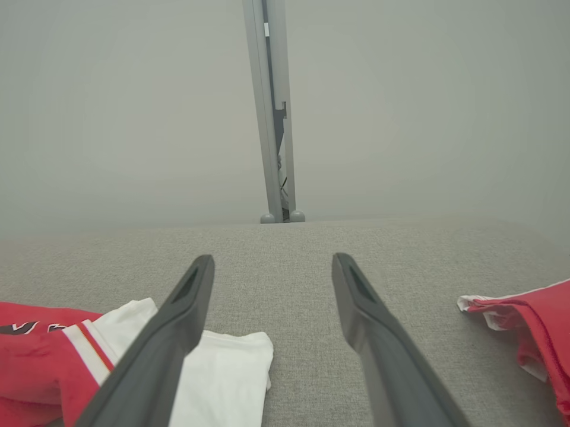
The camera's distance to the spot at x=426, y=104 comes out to 636 millimetres.
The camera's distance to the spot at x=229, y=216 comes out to 769 millimetres.
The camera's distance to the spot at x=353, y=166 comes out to 705 millimetres.
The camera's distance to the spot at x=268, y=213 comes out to 769 millimetres.
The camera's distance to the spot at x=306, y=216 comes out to 773 millimetres.
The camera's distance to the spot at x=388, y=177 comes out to 713 millimetres.
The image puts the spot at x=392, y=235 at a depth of 403 millimetres.
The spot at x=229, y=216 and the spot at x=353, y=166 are 334 millimetres apart.
